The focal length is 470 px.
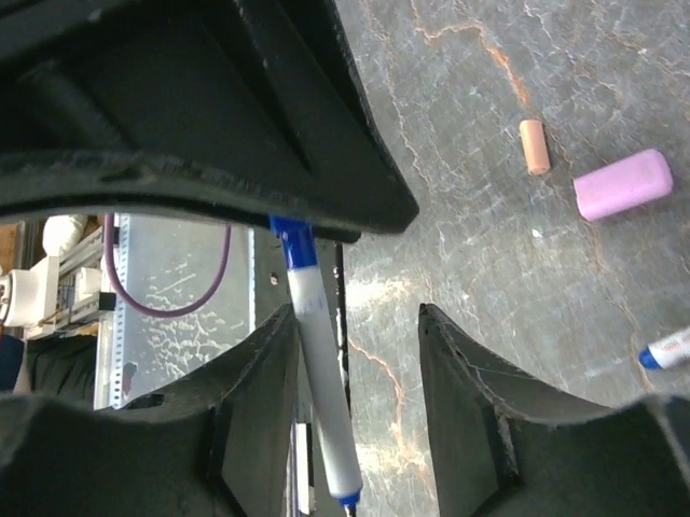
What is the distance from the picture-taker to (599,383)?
0.751 feet

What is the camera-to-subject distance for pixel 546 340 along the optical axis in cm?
25.1

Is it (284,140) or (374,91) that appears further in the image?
(374,91)

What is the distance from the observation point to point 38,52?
0.237ft

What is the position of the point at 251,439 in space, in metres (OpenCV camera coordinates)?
(-0.015, 0.029, 0.076)

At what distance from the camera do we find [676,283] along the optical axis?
21.0cm

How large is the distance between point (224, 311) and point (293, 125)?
41.4cm

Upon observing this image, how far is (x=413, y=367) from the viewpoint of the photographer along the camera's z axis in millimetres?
315

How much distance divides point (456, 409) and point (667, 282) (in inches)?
7.53

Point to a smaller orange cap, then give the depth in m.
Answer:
(534, 147), 0.262 m

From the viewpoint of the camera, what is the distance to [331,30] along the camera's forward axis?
0.361ft

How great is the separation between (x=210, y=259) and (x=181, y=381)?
467 millimetres

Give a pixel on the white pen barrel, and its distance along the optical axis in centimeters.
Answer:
(321, 366), 13.0 centimeters

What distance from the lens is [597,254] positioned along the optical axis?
0.777ft

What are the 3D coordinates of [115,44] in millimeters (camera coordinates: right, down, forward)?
(-42, -39, 86)

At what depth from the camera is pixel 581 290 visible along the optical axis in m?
0.24

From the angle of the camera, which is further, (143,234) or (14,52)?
(143,234)

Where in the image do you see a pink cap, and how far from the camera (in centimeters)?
(622, 183), 21.5 centimeters

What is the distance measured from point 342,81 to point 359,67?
0.30 meters

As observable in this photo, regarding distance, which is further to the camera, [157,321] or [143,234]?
[143,234]
